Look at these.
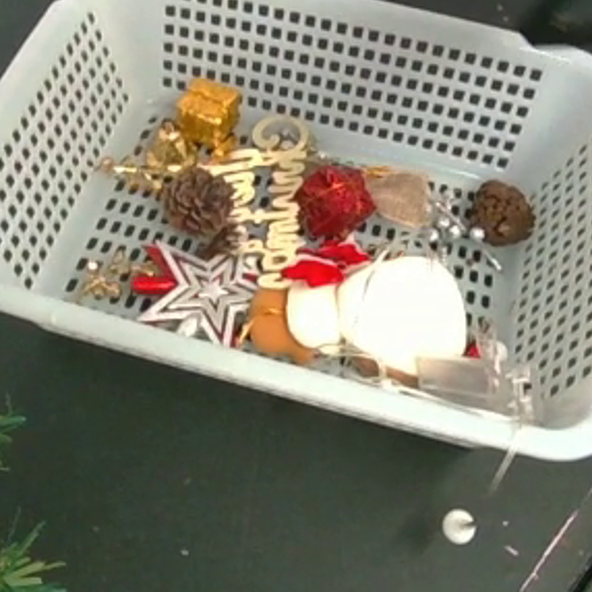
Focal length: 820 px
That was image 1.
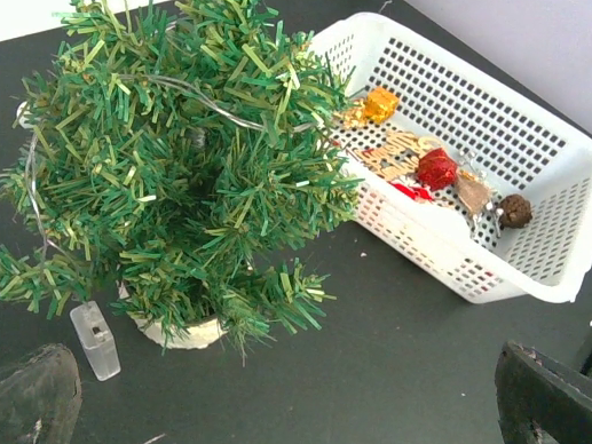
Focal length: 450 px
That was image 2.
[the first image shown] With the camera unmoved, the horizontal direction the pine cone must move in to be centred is right.
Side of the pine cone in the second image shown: right.
